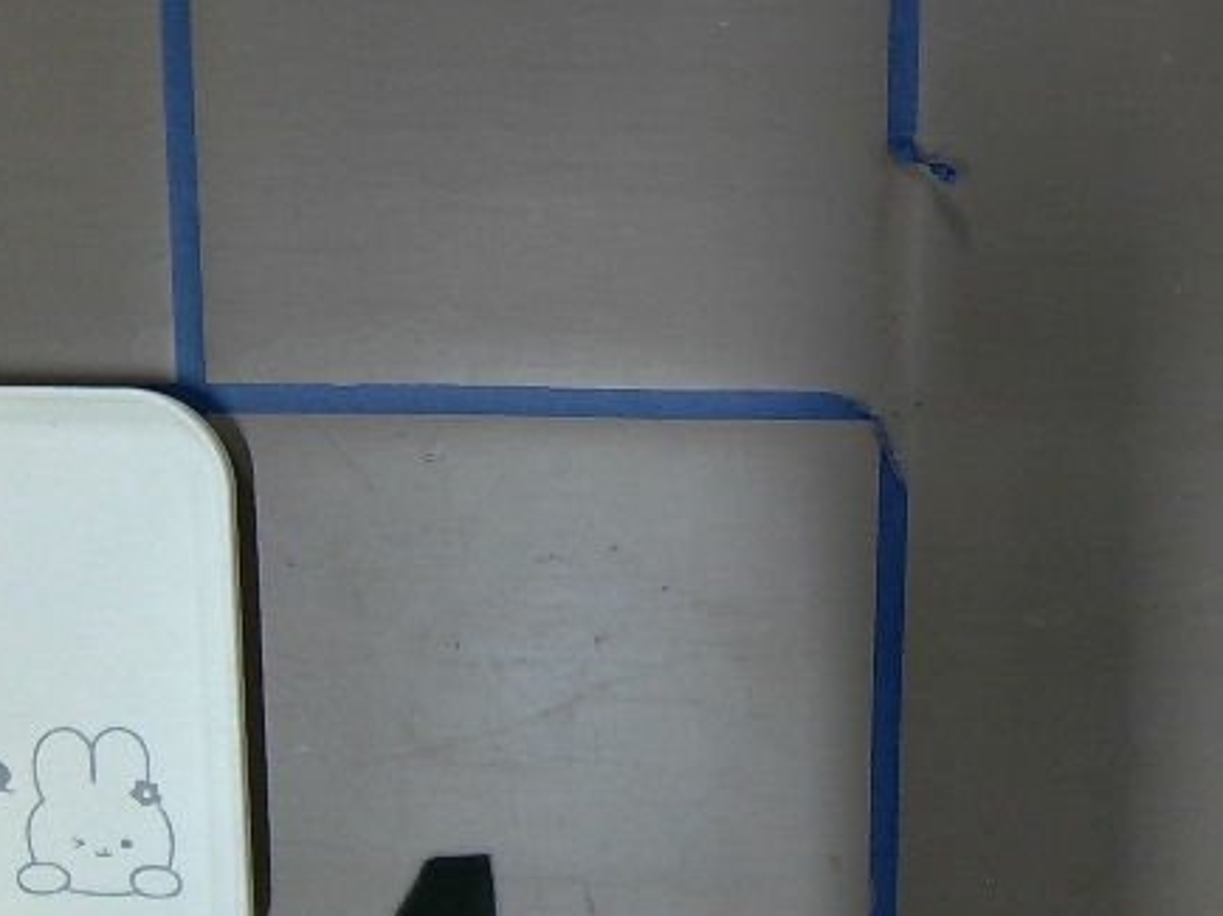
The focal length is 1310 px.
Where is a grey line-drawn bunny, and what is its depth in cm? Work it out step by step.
Pixel: (100, 827)
Opposite edges: (99, 893), (103, 730)
Size in pixels = √((103 - 99)² + (893 - 730)²) = 163 px
True size ≈ 6.2 cm
Distance = focal length × true size / size in pixels = 1310 × 6.2 / 163 = 49.8 cm
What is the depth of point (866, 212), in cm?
43.6
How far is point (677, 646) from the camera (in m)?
0.457
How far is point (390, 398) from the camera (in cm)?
44.7
